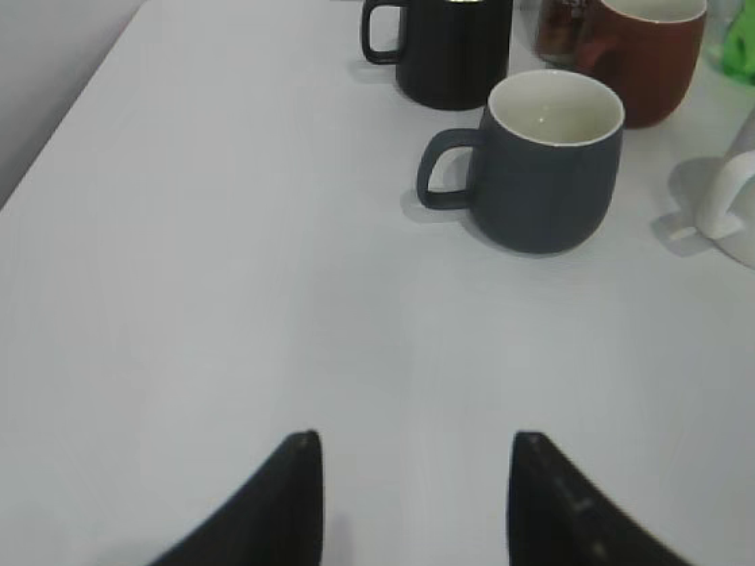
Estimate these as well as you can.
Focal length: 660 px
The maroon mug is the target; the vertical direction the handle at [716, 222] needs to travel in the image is up.
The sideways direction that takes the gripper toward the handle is right.
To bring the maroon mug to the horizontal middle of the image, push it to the left.
